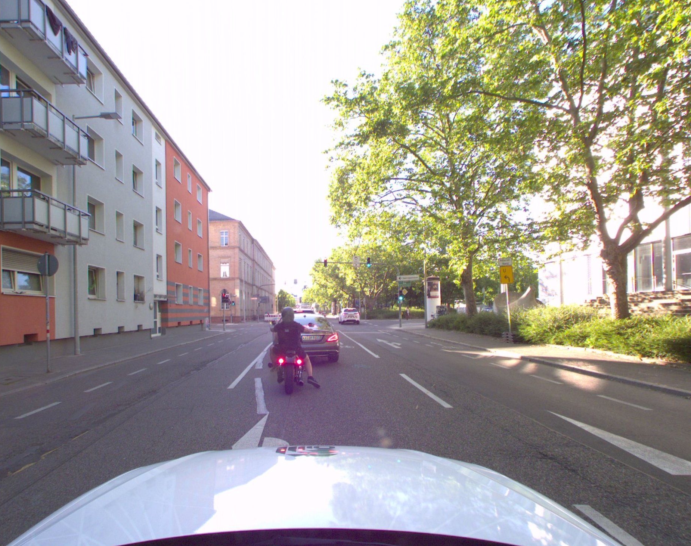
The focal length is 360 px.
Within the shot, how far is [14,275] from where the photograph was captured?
390 inches

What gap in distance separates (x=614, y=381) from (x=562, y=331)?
18.1 feet

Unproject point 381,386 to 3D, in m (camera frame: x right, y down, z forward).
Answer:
(0.68, 2.24, 7.15)

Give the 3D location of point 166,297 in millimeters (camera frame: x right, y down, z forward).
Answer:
(-10605, 1423, 20118)

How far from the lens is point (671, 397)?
688 cm

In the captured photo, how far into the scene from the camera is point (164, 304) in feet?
68.8

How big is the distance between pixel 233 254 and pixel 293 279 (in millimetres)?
9123

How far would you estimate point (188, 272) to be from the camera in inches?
993

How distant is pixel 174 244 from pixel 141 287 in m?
5.51

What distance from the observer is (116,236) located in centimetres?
1594

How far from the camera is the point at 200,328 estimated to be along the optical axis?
27.7m

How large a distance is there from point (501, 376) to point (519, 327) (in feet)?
26.5

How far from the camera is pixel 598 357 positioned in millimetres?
10916

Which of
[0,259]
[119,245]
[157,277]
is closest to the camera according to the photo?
[0,259]

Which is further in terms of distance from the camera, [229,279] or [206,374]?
[229,279]

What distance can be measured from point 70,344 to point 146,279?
6764 mm

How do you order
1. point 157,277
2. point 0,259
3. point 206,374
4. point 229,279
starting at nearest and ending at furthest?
point 206,374 < point 0,259 < point 157,277 < point 229,279

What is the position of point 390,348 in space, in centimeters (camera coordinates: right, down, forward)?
(167, 296, 1427)

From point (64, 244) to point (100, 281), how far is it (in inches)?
125

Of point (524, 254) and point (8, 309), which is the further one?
point (524, 254)

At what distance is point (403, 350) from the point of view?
551 inches

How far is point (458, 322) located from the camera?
862 inches

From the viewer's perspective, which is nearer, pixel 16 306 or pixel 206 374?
pixel 206 374
